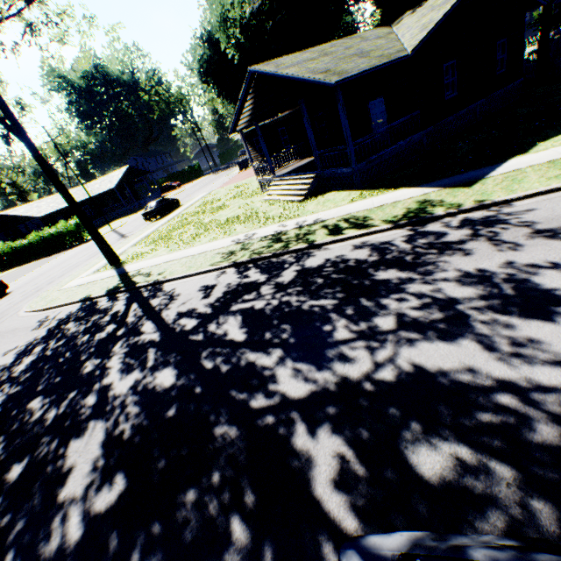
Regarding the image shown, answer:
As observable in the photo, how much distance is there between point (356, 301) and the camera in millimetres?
6281

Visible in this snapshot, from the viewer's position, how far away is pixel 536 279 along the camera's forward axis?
505 cm

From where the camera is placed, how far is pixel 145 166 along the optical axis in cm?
7781

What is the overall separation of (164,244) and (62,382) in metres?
11.4

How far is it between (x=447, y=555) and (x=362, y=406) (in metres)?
2.44

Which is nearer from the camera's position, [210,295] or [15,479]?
[15,479]

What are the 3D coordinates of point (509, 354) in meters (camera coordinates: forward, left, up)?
(4.05, -3.31, -1.07)

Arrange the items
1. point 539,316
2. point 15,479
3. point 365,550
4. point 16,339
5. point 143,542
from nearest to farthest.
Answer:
1. point 365,550
2. point 143,542
3. point 539,316
4. point 15,479
5. point 16,339

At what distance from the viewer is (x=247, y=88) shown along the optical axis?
15773 mm

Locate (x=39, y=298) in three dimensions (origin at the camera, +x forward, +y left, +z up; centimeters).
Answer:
(1686, 1451, -108)

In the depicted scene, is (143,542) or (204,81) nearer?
(143,542)

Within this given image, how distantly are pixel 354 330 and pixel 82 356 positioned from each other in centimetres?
829

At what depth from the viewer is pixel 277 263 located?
31.3 ft

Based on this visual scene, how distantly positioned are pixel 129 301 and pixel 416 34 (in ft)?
57.4

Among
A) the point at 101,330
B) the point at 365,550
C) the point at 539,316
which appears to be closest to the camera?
the point at 365,550

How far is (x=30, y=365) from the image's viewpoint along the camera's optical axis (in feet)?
31.0

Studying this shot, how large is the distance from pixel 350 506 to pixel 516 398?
8.09ft

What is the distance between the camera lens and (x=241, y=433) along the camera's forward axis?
4.45 meters

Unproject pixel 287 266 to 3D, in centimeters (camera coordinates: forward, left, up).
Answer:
(902, -24, 44)

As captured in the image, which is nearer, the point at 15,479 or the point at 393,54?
the point at 15,479

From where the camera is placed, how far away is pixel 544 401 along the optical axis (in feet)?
11.2

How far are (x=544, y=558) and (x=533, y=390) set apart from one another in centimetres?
274

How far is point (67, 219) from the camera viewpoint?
42094 millimetres
